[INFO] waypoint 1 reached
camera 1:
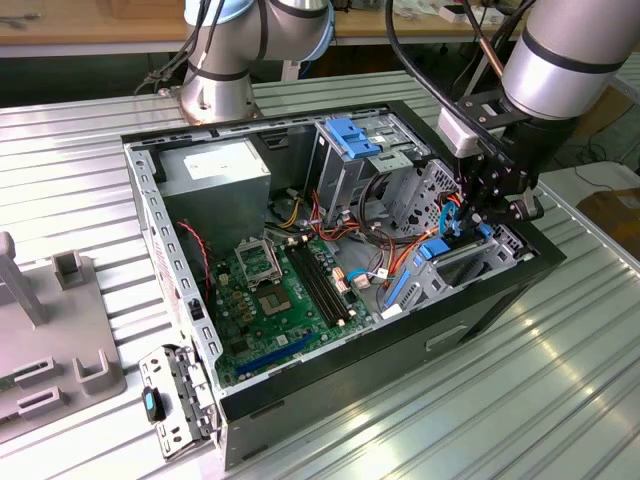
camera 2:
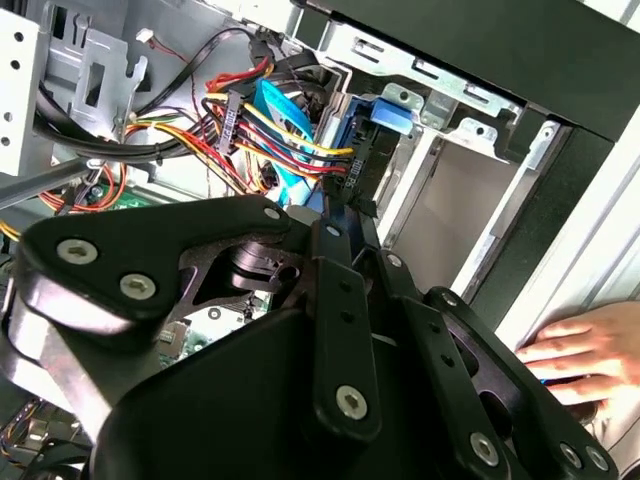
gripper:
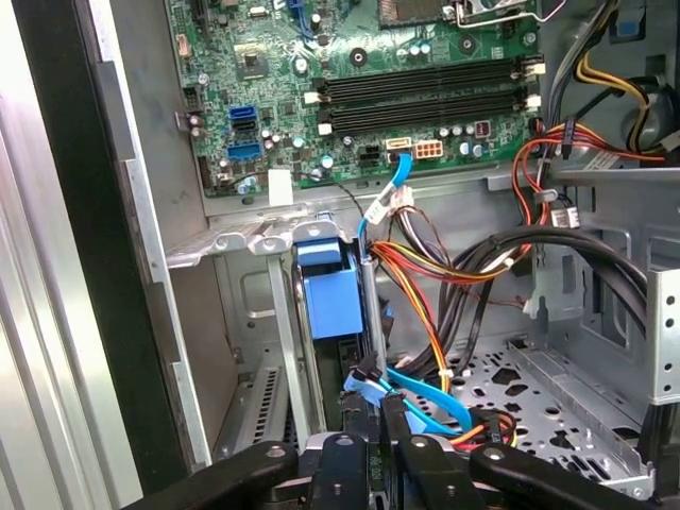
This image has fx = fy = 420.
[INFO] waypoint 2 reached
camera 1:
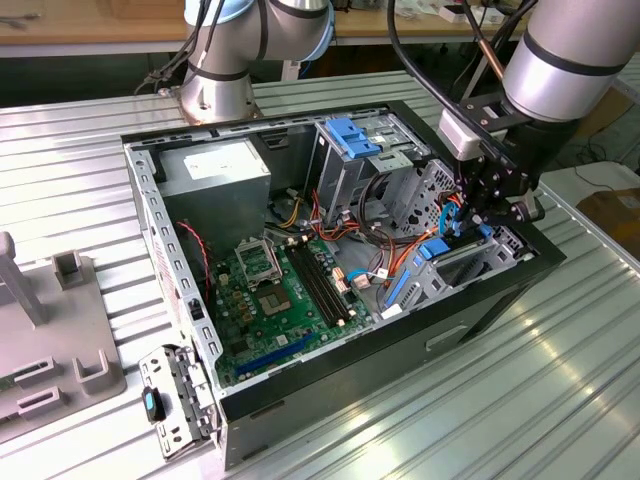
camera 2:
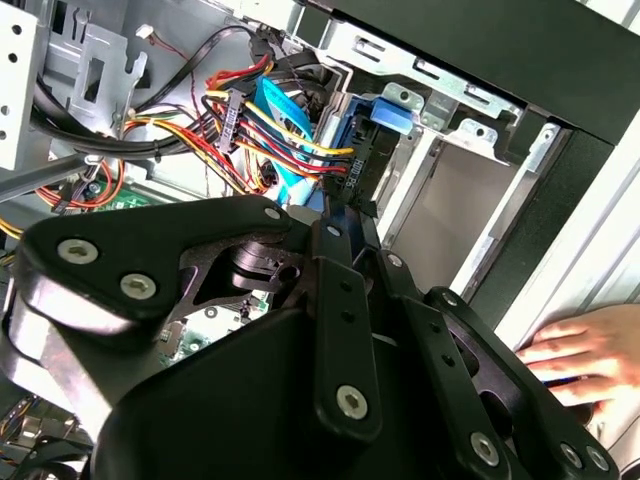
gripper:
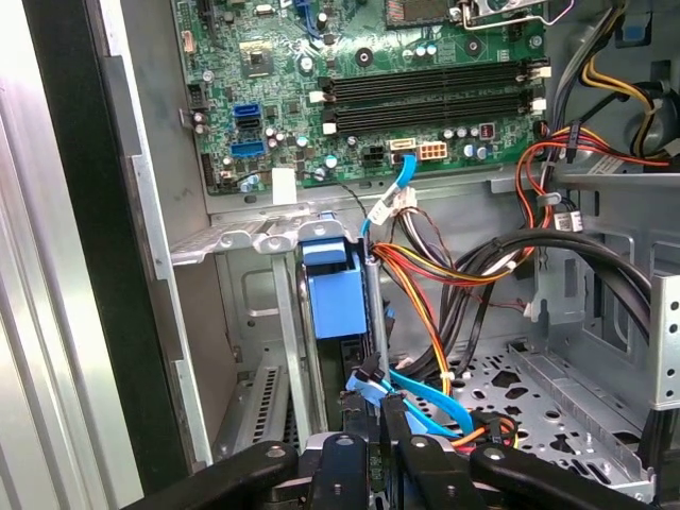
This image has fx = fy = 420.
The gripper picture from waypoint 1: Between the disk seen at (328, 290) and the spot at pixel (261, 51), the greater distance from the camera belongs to the spot at pixel (261, 51).
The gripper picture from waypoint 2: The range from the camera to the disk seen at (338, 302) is 6.8 inches.
